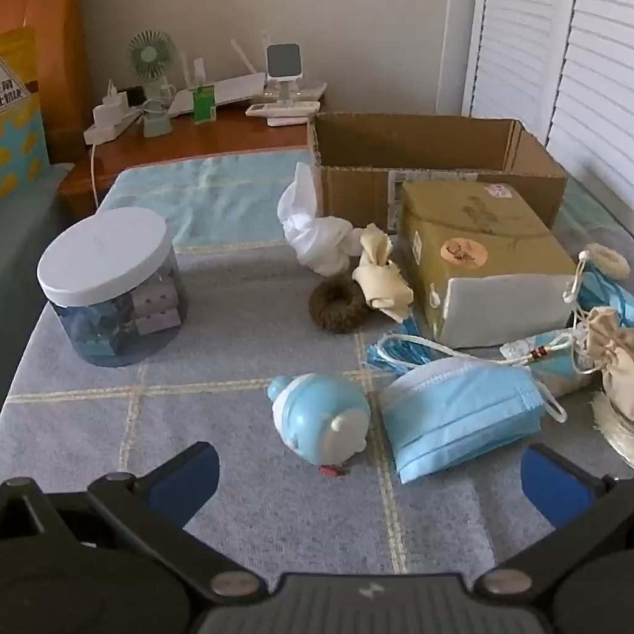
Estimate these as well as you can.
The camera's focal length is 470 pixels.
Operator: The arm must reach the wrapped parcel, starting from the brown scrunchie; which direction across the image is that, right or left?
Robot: right
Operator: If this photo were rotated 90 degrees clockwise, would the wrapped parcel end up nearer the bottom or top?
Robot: bottom
